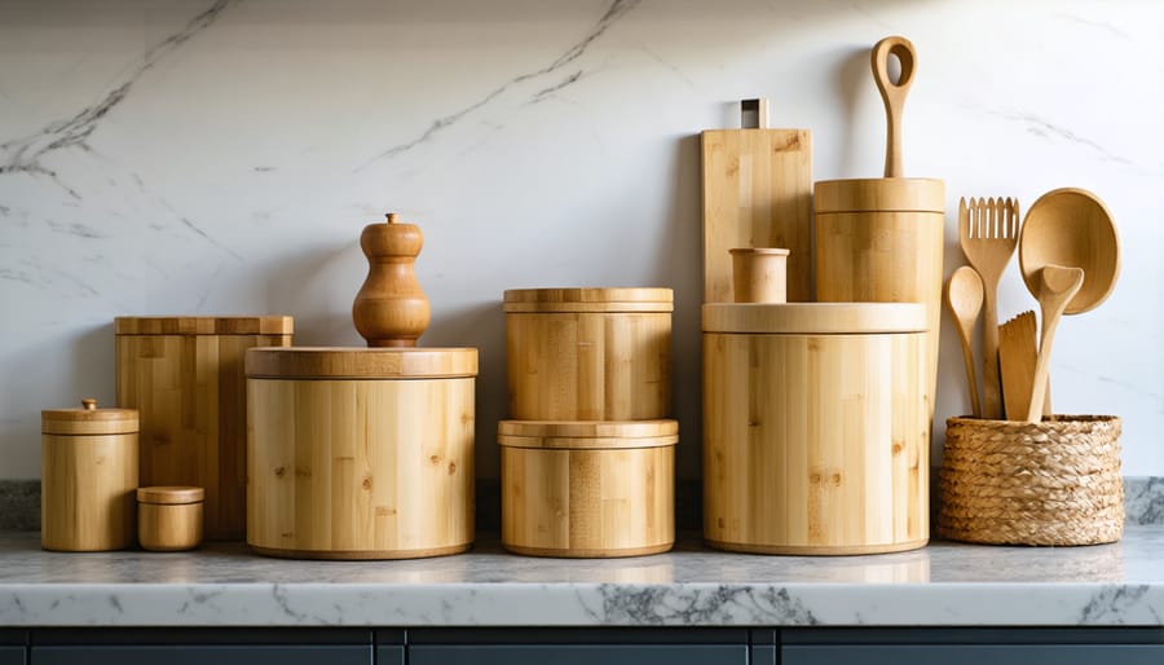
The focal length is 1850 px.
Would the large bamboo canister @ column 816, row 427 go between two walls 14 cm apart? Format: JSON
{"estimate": false}
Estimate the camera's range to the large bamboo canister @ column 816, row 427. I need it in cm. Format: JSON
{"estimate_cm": 148}
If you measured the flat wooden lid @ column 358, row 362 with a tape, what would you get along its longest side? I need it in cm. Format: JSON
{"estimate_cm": 18}
